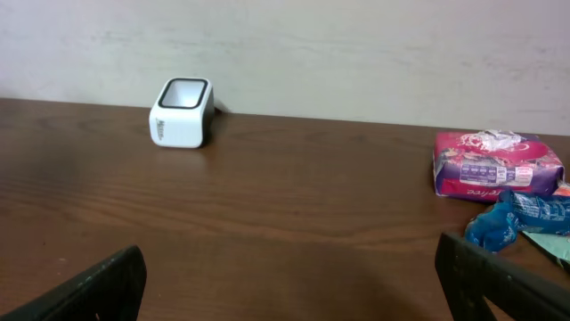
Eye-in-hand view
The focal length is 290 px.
At what distance from the camera does the blue packet at (525, 218) appear, in millimeters? No need to be exact.
The camera is 323 mm from the blue packet at (525, 218).
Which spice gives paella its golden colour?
Saffron
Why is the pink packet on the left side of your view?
It isn't on the left; the pink packet is on the right side of my view.
Taking depth into account, what's the distance between the blue packet at (525, 218) and the white scanner at (183, 112), in millimeters? No need to be exact.
My estimate is 477 mm.
Of the white scanner at (183, 112) and pixel (362, 62), which lies nearer to the camera?
The white scanner at (183, 112), it seems.
camera to pixel (182, 203) distance pls
(in millimeters) No need to be exact.
Close to 369 mm.
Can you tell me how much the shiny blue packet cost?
No, I can't tell what it cost just from looking at it.
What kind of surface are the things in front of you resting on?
They're resting on a dark brown tabletop that looks like wood, with a pale wall behind it.
